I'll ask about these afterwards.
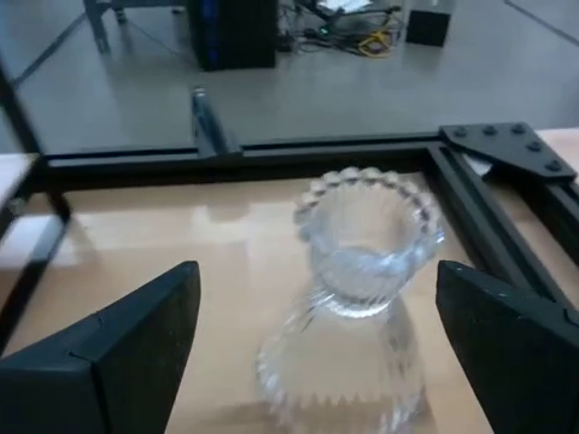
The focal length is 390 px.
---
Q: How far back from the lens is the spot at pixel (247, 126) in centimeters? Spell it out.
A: One hundred ninety-one centimetres.
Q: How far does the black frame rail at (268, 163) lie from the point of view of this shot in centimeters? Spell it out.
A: Twenty-five centimetres.
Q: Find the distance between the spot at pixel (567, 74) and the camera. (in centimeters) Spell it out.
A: Two hundred thirty-three centimetres.
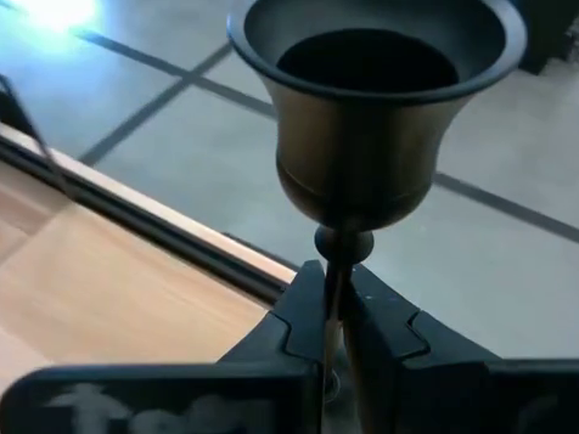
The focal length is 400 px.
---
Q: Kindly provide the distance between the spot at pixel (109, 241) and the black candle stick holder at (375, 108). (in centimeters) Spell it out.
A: Thirty-four centimetres.
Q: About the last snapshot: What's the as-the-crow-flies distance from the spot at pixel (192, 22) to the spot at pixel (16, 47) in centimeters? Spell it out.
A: Ninety-two centimetres.
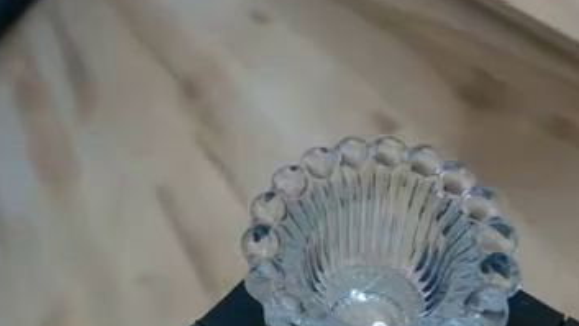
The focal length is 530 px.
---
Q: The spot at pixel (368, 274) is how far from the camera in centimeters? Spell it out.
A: Ten centimetres.
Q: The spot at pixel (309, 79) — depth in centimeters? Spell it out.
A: Thirty-two centimetres.
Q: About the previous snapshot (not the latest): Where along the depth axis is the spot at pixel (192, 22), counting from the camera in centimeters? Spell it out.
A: Two hundred twenty-nine centimetres.
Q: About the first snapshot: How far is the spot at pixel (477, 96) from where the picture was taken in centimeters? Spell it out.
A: Two hundred thirteen centimetres.
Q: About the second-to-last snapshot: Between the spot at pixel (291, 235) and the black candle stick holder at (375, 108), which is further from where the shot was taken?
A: The spot at pixel (291, 235).
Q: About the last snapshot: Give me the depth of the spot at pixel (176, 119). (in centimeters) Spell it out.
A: Thirty-eight centimetres.
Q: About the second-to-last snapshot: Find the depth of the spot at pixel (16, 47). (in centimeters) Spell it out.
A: Two hundred seven centimetres.
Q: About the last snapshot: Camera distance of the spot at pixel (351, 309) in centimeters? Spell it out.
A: Ten centimetres.
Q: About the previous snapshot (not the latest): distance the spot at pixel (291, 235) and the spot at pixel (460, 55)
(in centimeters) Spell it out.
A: One hundred thirty-six centimetres.
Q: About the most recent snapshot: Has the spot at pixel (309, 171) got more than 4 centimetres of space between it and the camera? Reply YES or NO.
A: YES.
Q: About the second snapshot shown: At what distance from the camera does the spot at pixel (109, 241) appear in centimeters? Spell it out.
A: Thirty-five centimetres.
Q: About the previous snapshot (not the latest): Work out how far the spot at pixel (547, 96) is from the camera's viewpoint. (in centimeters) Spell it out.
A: Two hundred one centimetres.
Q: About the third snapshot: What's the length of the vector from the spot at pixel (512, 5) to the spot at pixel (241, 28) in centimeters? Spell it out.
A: Twenty-one centimetres.
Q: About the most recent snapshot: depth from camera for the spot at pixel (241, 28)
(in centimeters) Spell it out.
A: Thirty-eight centimetres.
